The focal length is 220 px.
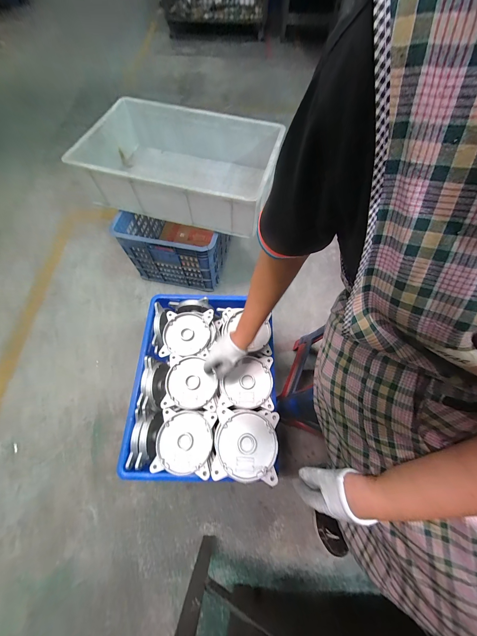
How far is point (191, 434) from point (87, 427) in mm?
556

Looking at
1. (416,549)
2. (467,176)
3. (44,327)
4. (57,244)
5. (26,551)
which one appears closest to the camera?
(467,176)

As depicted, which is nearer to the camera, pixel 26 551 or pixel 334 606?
pixel 334 606

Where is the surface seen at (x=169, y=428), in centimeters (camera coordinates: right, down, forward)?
(-18.3, 29.3, 59.1)

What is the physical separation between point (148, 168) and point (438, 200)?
1298mm

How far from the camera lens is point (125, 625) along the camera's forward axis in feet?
2.213

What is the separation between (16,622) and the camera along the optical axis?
2.214 ft

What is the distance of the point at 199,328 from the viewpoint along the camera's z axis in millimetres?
718

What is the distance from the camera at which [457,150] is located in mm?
130

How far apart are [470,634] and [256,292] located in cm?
57.5

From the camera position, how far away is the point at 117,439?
34.13 inches

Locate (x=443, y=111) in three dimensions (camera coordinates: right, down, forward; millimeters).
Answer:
(117, -118, 127)

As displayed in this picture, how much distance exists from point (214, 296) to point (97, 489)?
0.812m

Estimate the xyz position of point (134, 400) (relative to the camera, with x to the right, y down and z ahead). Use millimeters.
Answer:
(-299, 239, 643)

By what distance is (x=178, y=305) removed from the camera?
79.9 centimetres

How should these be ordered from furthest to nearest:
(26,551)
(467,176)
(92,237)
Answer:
(92,237), (26,551), (467,176)

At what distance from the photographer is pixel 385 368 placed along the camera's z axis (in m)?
0.297

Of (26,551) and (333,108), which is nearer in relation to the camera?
(333,108)

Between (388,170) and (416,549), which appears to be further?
(416,549)

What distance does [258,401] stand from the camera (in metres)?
0.618

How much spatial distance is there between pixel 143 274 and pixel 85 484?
91.1cm

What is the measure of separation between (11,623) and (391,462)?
1209 millimetres

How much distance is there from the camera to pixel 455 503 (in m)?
0.248
